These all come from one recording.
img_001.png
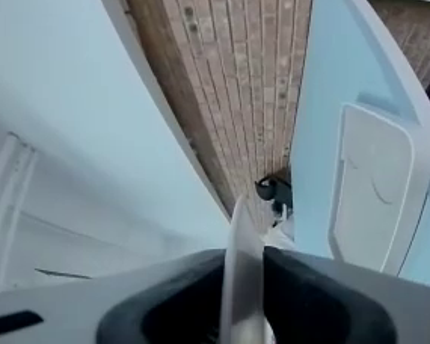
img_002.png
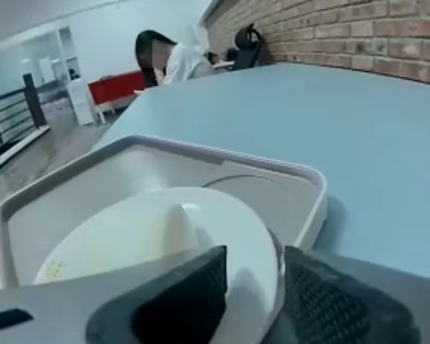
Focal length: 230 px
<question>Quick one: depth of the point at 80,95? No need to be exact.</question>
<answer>13 ft or so.</answer>
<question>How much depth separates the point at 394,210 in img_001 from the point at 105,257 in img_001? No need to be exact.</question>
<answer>The point at 105,257 in img_001 sits 10 ft further back.</answer>
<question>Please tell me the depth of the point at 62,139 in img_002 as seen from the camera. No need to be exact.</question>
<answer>The depth is 12 ft.</answer>
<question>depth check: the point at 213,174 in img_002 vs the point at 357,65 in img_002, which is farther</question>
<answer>That's the point at 357,65 in img_002.</answer>
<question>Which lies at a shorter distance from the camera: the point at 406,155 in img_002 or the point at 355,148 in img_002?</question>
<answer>The point at 406,155 in img_002 is nearer.</answer>
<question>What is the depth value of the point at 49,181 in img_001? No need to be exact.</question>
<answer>Approximately 7 ft.</answer>
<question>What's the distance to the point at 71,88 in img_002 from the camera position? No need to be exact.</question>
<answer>About 12 ft.</answer>
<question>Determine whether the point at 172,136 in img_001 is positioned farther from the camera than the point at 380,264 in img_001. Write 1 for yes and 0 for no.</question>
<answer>1</answer>
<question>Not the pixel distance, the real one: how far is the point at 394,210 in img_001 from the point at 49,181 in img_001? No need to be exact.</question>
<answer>I get 9 ft.</answer>
